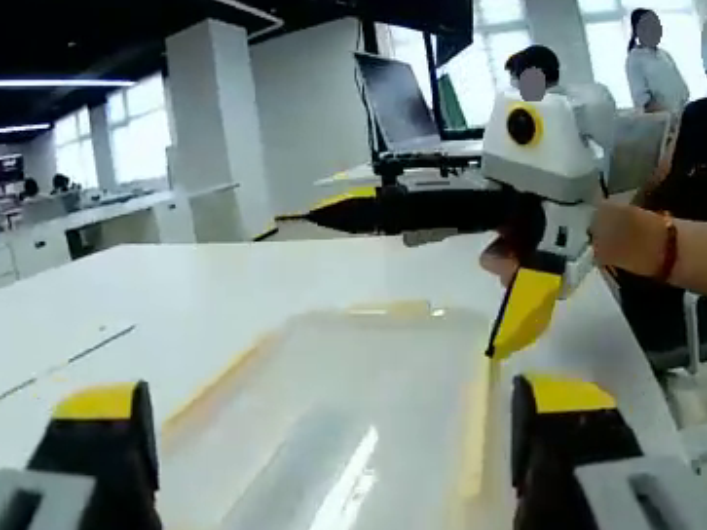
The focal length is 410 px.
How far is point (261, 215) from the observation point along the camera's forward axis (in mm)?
4479

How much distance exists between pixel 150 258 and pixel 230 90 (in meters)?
3.657

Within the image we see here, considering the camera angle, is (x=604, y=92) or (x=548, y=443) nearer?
(x=548, y=443)

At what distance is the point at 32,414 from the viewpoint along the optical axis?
0.283 m

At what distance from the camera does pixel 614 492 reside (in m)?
0.056

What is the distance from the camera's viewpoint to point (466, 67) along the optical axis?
13.496ft

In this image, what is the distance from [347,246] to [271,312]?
293mm

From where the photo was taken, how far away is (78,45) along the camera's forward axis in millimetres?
3376

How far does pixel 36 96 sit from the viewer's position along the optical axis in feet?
13.435

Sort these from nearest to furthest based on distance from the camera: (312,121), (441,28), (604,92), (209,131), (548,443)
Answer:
(548,443) → (604,92) → (441,28) → (209,131) → (312,121)

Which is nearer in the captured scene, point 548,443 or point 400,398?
point 548,443

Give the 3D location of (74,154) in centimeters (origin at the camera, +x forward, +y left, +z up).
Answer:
(491.8, 413.5, 147.3)

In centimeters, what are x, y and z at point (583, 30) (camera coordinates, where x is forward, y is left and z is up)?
(352.7, -266.2, 247.8)

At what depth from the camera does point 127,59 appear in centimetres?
416.4

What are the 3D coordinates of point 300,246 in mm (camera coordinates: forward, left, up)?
(821, 105, 37)

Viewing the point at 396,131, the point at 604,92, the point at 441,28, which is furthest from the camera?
the point at 441,28

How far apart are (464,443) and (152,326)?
418mm

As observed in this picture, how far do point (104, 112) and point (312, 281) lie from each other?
5.939 m

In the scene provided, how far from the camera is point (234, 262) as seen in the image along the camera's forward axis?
0.771 metres

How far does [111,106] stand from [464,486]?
6265mm

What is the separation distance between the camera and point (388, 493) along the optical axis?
210mm

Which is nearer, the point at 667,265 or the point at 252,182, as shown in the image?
the point at 667,265

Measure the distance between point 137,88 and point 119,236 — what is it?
118.29 inches
